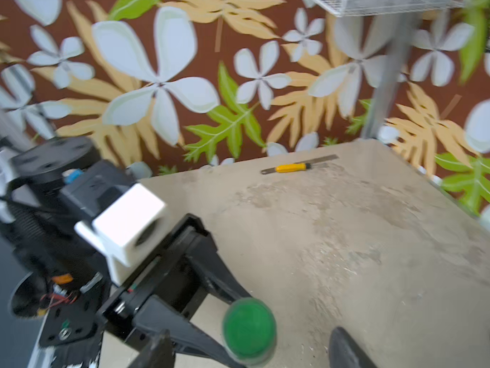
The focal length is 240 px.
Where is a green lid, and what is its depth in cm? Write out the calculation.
Position in the image: (249, 328)
Edge pixels: (223, 334), (275, 322)
Size in the image = sqrt((275 - 223)^2 + (334 - 322)^2) = 53 px
Physical size: about 3.1 cm
Distance from the camera = focal length * physical size / size in the image = 240 * 3.1 / 53 = 14.0 cm
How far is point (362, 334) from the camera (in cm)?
34.4
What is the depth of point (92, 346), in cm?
34.2
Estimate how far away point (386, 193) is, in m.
0.556
